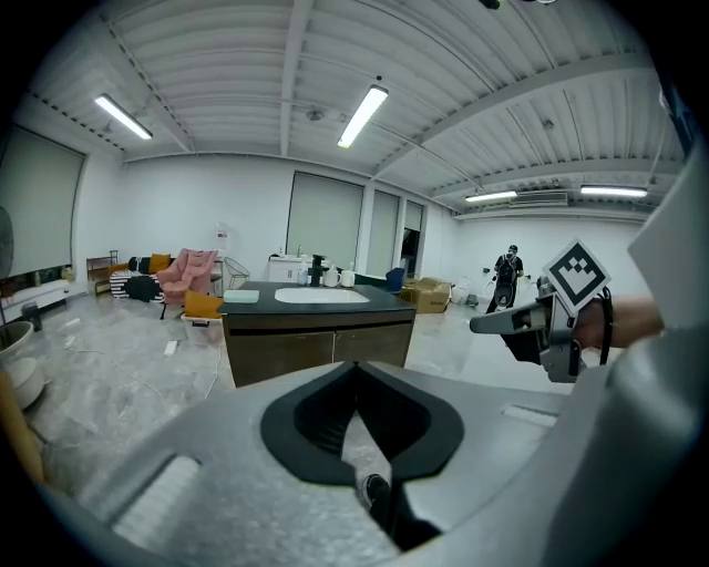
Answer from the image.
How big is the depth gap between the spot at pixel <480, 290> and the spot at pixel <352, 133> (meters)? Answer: Depth difference is 2.29 metres.
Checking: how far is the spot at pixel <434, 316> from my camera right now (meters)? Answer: About 2.91 metres from the camera.
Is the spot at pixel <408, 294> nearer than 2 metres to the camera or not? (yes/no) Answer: No.
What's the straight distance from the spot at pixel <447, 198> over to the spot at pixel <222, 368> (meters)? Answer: Straight line: 5.59 metres.
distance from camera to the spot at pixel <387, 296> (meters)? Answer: Its depth is about 0.90 metres.
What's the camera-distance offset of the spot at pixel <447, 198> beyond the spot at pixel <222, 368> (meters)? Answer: The spot at pixel <447, 198> is farther by 3.00 metres.
